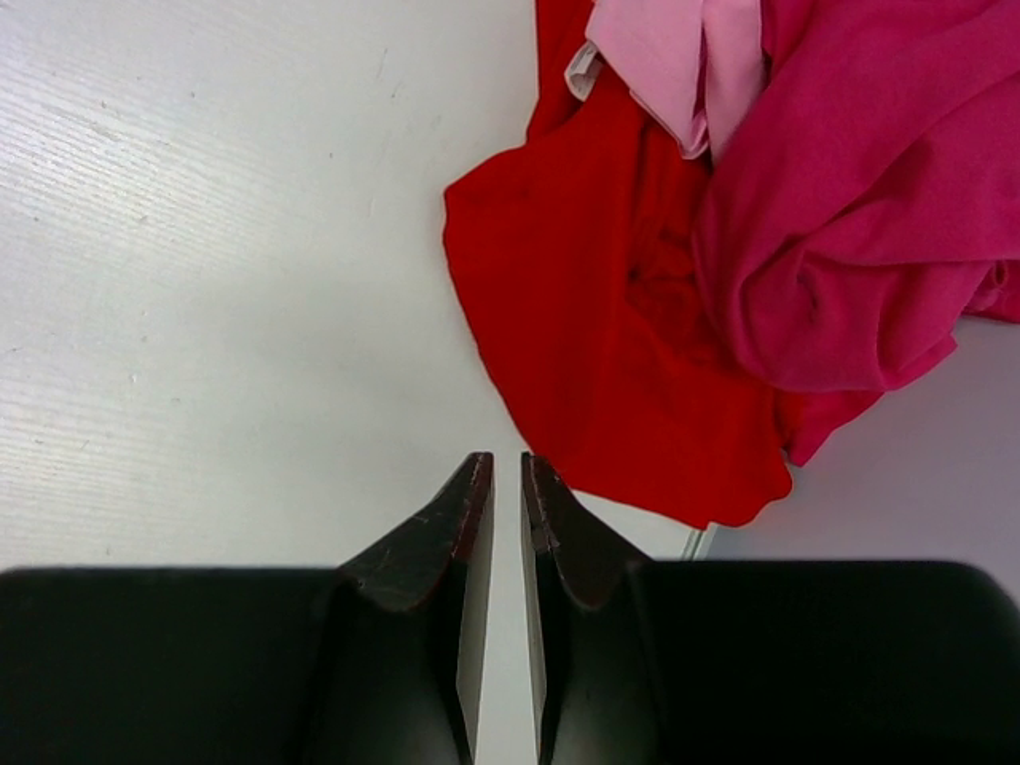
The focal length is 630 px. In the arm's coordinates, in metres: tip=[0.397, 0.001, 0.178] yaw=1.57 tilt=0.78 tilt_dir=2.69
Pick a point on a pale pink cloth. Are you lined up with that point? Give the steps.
Pale pink cloth: pixel (666, 47)
Spot straight below the gripper: (366, 366)
Error right in the image ≈ 0.113 m
Error up in the image ≈ 0.136 m
Image right, in the arm's axes = (cos(yaw), sin(yaw)) = (cos(1.57), sin(1.57)) = (0.001, 1.000)
Image up, in the arm's axes = (-sin(yaw), cos(yaw)) = (-1.000, 0.001)
Move = error right × image right + error up × image up = 0.113 × (0.001, 1.000) + 0.136 × (-1.000, 0.001) = (-0.136, 0.113) m
Target = tip + move = (0.397, 0.001) + (-0.136, 0.113) = (0.261, 0.114) m
Distance to move = √((-0.136)² + 0.113²) = 0.177 m
Lined up (within 0.02 m)? 0.177 ≥ 0.02, so no
